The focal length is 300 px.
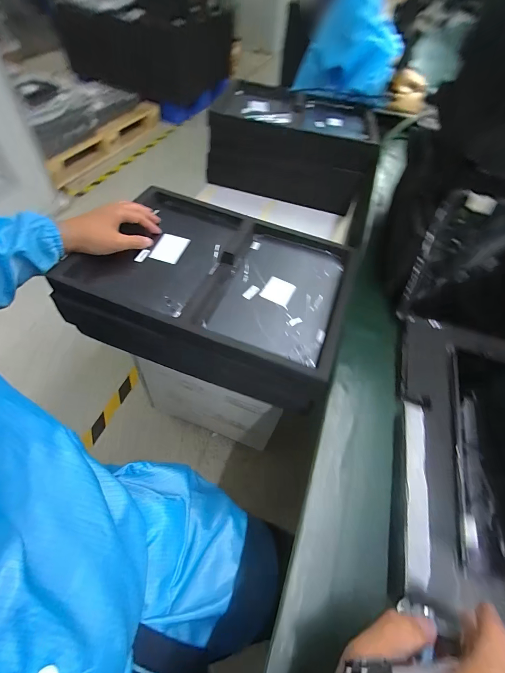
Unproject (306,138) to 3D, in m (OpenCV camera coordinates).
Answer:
(0.138, -0.507, 0.766)

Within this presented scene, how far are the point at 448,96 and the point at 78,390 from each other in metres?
1.383

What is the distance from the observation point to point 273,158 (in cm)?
82.2

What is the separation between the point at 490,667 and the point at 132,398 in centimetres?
110.7

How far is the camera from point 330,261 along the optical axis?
551 mm

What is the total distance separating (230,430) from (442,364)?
0.711 metres

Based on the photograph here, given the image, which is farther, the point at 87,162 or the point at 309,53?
the point at 87,162

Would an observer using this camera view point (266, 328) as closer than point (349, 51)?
Yes

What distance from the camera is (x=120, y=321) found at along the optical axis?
0.446 metres

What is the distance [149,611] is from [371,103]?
1253 mm

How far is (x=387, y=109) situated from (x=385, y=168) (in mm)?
204

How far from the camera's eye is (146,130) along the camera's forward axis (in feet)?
6.909

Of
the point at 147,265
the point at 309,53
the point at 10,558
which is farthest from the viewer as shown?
the point at 309,53

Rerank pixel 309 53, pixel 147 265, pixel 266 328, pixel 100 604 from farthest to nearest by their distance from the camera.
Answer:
pixel 309 53 → pixel 147 265 → pixel 266 328 → pixel 100 604

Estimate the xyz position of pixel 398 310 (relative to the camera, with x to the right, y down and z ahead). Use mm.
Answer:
(225, -40, 461)

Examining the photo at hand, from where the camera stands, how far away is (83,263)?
1.541 ft

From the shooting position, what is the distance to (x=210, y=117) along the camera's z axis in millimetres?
782

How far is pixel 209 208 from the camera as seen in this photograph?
58.9 centimetres

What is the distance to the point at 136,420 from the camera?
109.9 centimetres

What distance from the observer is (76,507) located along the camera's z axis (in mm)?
296

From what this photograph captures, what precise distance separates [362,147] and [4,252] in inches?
31.45

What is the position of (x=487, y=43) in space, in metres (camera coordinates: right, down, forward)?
(0.428, -0.532, 0.545)

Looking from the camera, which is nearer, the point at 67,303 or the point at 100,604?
the point at 100,604
